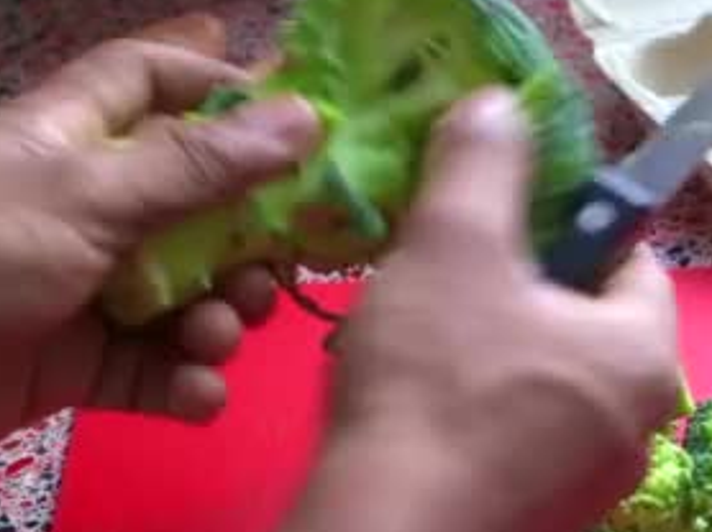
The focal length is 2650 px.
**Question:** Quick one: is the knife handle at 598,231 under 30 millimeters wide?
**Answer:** yep

